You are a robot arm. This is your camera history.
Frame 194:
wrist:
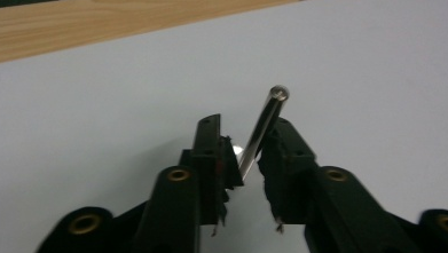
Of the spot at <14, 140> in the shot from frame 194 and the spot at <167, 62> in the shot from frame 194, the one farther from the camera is the spot at <167, 62> in the shot from frame 194.
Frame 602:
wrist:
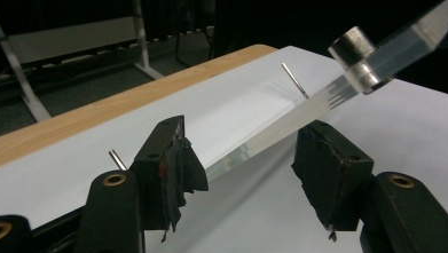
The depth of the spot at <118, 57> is 2.090 metres.
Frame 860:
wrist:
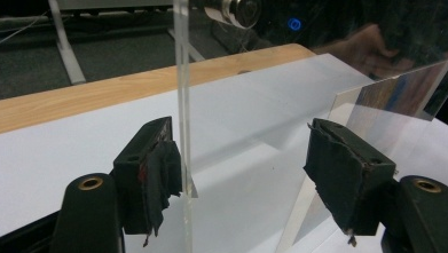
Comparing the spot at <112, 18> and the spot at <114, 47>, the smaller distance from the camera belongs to the spot at <114, 47>.
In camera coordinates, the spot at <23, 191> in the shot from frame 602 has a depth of 0.247 metres.
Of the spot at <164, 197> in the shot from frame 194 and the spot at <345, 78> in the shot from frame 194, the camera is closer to the spot at <164, 197> in the shot from frame 194.
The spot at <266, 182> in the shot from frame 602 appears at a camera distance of 0.277 metres.
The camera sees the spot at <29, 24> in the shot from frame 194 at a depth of 0.199 metres.
